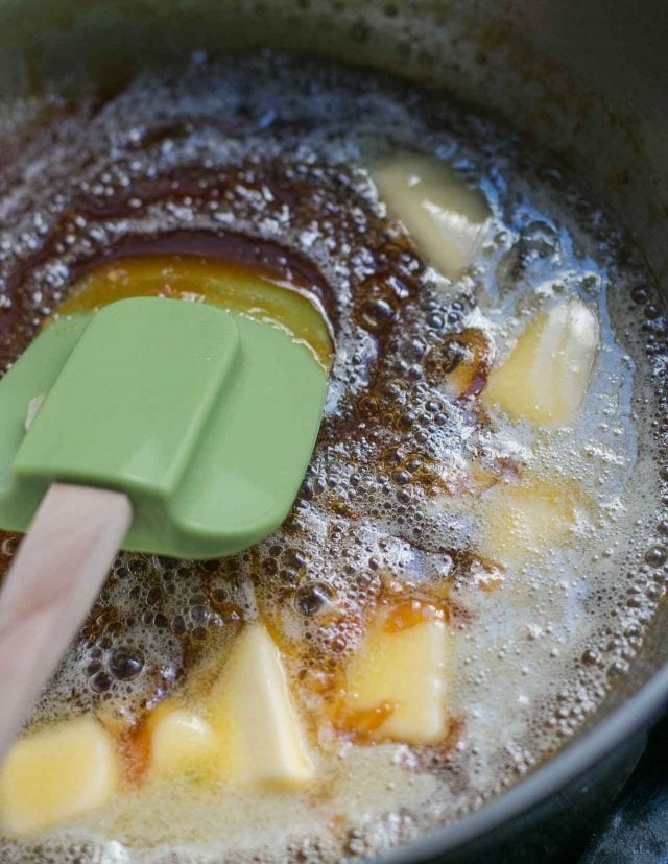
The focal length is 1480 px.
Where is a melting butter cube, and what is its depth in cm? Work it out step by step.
Position in the image: (258, 716)
Edge pixels: (243, 630), (270, 785)
Size in pixels = √((270 - 243)² + (785 - 630)²) = 157 px
Actual size ≈ 2.8 cm
Depth = focal length · actual size / size in pixels = 1480 · 2.8 / 157 = 26.4 cm
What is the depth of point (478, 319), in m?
0.307
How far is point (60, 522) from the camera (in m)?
0.244
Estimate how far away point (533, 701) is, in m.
0.266
